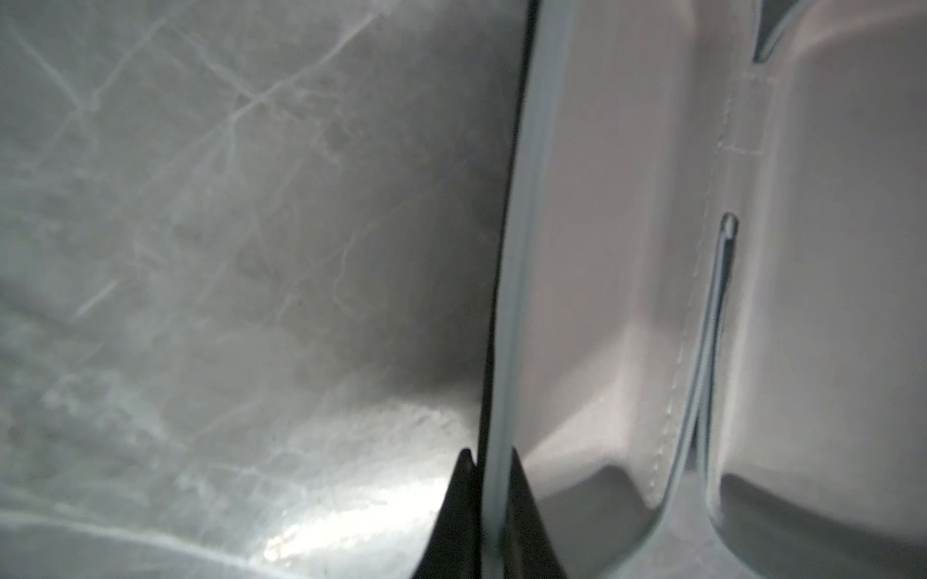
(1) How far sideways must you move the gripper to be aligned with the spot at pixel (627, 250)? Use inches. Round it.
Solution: 2 right
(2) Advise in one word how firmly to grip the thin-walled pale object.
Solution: Gently
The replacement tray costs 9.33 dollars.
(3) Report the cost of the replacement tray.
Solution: The replacement tray costs 9.33 dollars.
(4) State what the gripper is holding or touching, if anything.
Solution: The dark gripper tips appear to be at the rim of the pale, hollow object on the right.
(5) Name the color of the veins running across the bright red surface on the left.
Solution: The surface is grey; its veins are whitish.
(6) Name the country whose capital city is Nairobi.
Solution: Nairobi is the capital of Kenya.
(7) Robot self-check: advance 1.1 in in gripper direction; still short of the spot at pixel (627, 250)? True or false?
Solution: True
